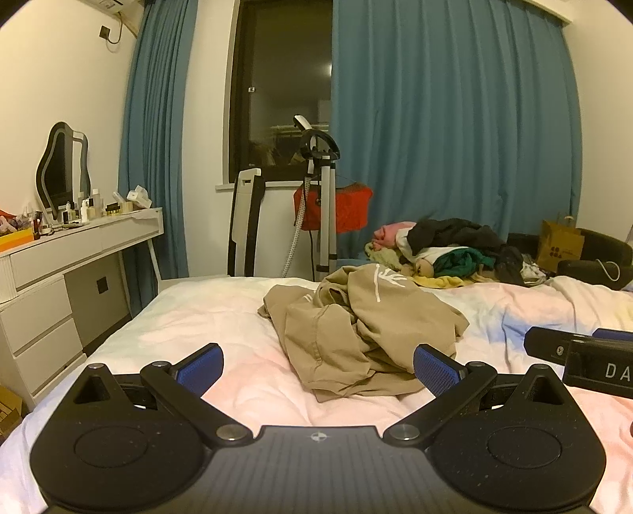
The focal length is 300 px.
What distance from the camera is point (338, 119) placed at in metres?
1.374

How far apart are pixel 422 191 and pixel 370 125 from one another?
0.452 meters

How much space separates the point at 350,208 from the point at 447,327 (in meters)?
0.942

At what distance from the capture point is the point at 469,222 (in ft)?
4.060

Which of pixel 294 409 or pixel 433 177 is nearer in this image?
pixel 294 409

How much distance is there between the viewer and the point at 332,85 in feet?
4.280

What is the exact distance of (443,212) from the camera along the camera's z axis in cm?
153.8

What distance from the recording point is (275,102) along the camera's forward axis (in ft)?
5.256

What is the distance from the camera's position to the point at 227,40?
1.365 meters

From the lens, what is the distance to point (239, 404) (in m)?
0.300

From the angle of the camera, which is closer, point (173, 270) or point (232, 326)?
point (232, 326)

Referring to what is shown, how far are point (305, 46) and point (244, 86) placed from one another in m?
0.471

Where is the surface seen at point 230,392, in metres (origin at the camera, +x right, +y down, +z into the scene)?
(-0.105, 0.137, 0.317)

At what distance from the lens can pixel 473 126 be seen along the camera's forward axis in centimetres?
138.3

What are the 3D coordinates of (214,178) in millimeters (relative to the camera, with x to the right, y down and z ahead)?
(-634, -587, 1647)

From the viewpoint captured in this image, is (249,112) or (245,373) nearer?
(245,373)

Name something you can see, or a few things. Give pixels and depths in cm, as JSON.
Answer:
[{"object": "crumpled tan garment", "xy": [356, 328], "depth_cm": 37.2}]

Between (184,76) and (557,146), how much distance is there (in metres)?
2.443
